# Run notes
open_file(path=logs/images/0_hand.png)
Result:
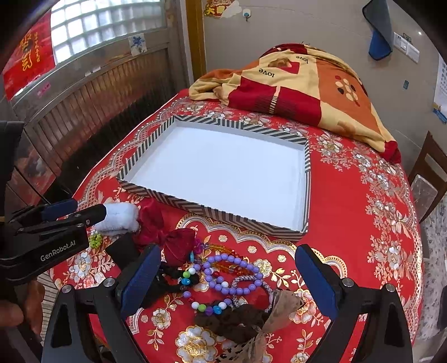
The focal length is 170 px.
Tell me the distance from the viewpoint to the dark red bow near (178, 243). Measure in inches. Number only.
8.6

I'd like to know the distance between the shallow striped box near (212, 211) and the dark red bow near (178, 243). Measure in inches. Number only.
2.5

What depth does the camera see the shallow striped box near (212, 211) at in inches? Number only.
9.3

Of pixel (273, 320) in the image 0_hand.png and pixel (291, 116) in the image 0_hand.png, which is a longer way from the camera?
pixel (291, 116) in the image 0_hand.png

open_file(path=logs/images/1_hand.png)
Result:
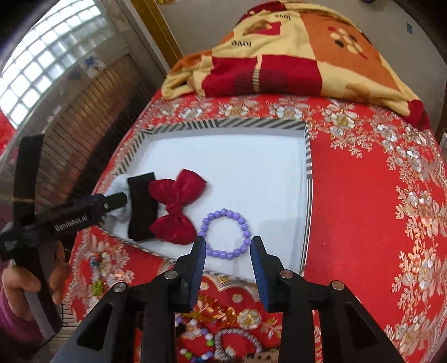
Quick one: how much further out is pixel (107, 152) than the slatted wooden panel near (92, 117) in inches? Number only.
3.7

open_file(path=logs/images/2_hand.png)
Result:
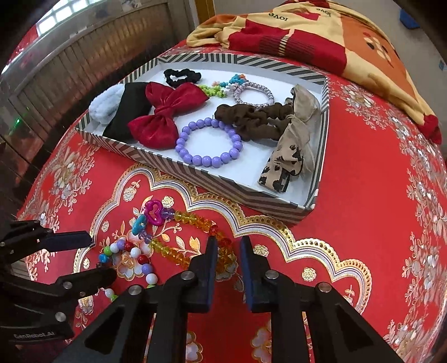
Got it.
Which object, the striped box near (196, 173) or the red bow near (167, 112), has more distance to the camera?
red bow

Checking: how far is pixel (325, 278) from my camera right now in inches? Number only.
4.4

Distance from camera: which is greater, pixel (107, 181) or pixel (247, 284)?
pixel (107, 181)

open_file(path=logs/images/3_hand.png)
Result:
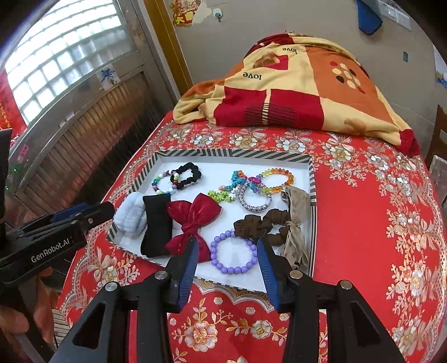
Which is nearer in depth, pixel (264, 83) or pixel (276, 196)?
pixel (276, 196)

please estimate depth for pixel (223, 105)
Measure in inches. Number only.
16.6

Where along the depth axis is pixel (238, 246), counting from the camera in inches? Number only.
9.6

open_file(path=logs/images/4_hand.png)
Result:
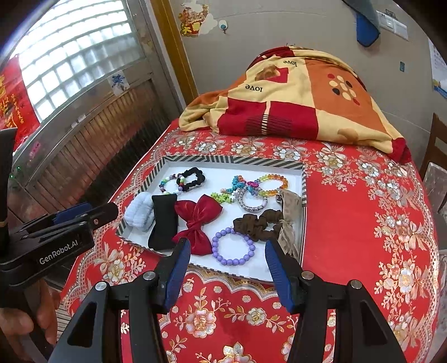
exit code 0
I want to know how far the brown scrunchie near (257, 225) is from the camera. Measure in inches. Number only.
10.4

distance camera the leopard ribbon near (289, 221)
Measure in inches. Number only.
9.8

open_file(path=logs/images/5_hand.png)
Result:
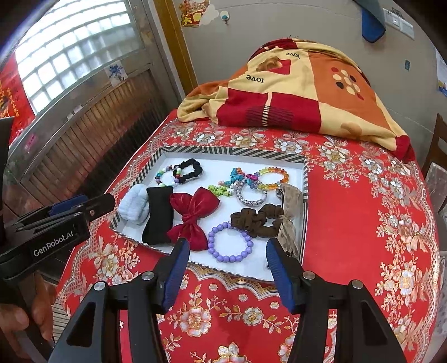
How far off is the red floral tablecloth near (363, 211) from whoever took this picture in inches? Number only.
9.5

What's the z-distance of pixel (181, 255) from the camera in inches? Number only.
4.0

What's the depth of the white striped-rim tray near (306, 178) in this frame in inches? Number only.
10.4

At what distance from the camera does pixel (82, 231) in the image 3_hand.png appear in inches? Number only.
3.5

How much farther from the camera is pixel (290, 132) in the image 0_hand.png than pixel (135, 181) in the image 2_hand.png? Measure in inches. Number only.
9.4

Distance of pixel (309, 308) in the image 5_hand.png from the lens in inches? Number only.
2.1

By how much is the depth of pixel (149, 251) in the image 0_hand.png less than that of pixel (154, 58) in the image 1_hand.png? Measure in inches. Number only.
16.7

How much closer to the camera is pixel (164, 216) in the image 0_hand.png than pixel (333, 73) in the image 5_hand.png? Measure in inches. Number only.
4.1

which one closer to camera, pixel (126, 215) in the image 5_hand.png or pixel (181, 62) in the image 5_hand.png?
pixel (126, 215) in the image 5_hand.png

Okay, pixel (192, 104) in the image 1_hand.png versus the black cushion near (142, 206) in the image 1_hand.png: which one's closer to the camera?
black cushion near (142, 206) in the image 1_hand.png

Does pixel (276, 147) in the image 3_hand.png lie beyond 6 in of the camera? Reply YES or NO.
YES

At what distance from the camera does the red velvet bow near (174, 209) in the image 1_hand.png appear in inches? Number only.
9.2

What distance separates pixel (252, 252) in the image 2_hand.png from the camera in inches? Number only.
3.9

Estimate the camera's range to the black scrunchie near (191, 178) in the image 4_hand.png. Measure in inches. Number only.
15.2

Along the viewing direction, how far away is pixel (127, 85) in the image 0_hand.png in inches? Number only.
17.3

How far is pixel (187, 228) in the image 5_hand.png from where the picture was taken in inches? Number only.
10.5

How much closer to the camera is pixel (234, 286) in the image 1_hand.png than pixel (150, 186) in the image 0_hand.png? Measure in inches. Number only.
4.5

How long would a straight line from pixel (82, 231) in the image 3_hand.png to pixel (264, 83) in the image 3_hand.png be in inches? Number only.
19.9

